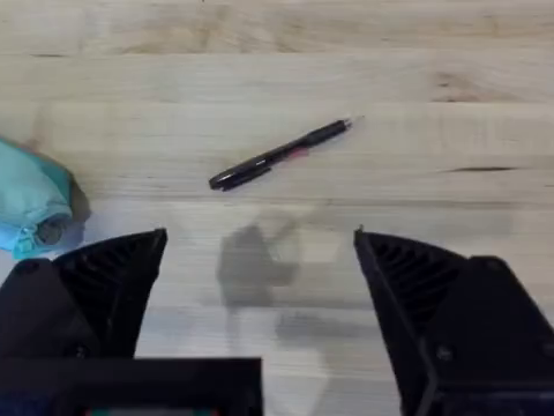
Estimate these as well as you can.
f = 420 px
In this image, the depth of point (372,343) is roughly 0.362 meters.
In the real scene, point (372,343) and the pen near (279,155) are separated by 0.178 meters, point to point.
The distance between the lens and the pen near (279,155) is 0.367 meters.
